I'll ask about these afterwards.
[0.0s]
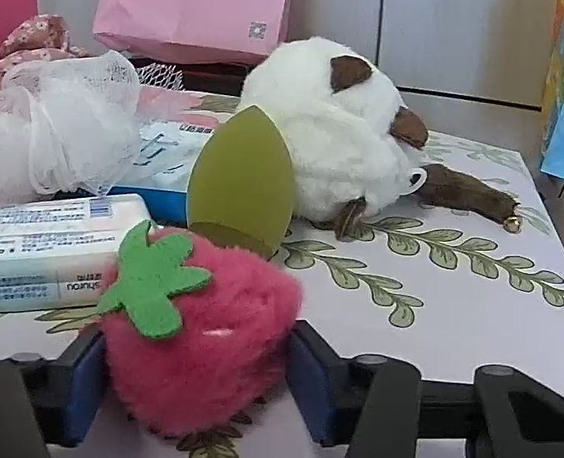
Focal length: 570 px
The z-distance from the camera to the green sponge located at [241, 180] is 204 mm.
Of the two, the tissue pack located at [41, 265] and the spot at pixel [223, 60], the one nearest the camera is the tissue pack located at [41, 265].
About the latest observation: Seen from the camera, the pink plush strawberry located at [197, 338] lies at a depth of 121 mm.
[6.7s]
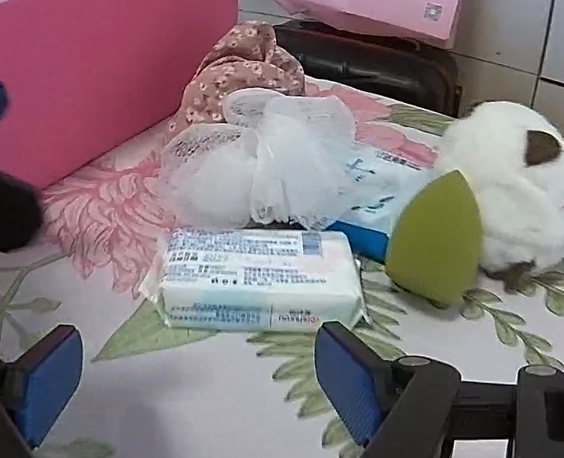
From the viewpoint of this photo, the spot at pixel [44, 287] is 235 mm away.
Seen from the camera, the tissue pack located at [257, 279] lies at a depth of 223 mm.
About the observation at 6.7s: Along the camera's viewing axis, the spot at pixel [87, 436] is 179 mm out.
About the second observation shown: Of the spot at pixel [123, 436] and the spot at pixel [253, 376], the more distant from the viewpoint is the spot at pixel [253, 376].
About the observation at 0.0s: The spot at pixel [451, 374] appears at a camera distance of 175 mm.
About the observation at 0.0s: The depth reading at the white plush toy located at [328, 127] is 220 mm.
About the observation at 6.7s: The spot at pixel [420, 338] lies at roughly 231 mm from the camera.
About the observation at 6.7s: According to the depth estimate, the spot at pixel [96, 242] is 264 mm from the camera.
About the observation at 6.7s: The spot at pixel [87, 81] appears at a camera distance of 293 mm.
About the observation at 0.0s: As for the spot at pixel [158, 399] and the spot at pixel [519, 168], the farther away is the spot at pixel [519, 168].
